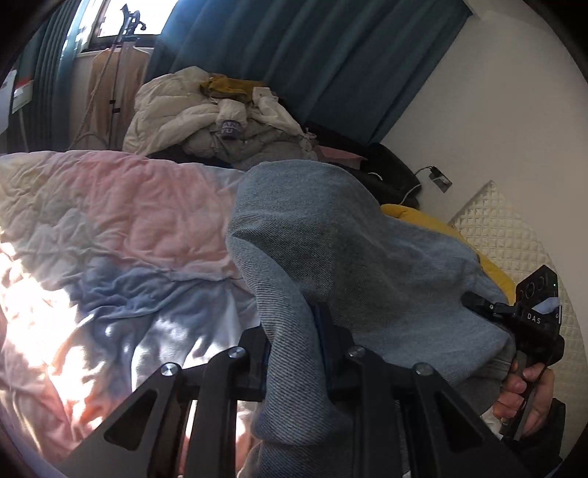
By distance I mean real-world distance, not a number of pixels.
point column 236, row 144 to point column 216, row 237 dist:
62 cm.
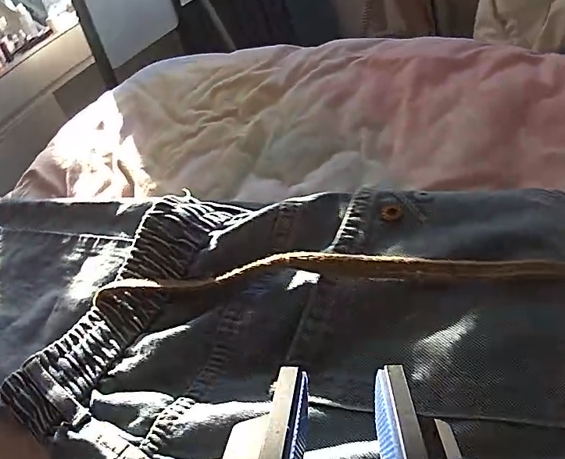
point column 534, row 115 to point column 88, row 89 dist:
134 cm.
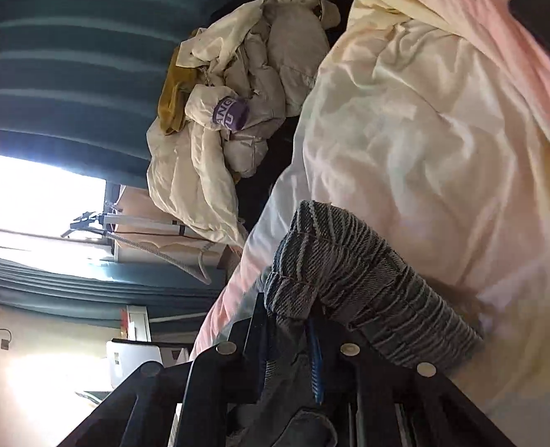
point column 285, row 129 to point column 335, row 71 dist:
48 cm.
